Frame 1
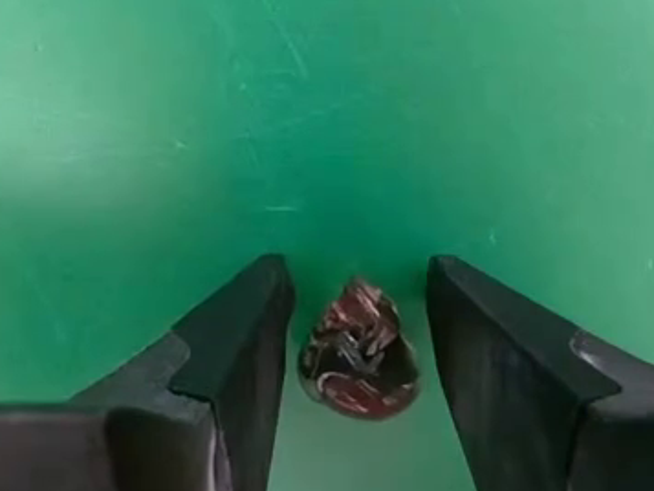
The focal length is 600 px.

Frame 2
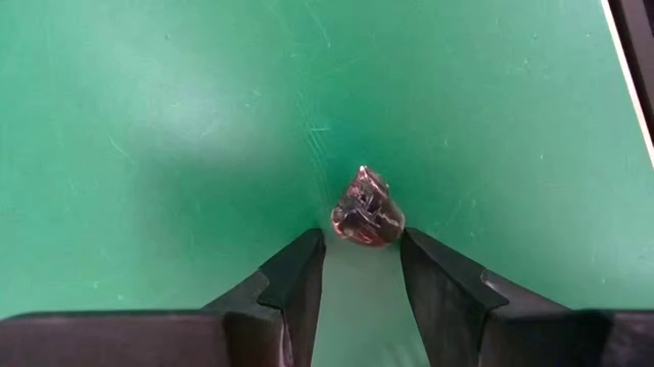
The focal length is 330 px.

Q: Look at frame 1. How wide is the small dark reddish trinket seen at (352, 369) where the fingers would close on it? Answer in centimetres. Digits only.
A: 2
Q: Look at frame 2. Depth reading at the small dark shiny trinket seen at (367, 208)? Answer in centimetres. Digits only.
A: 10
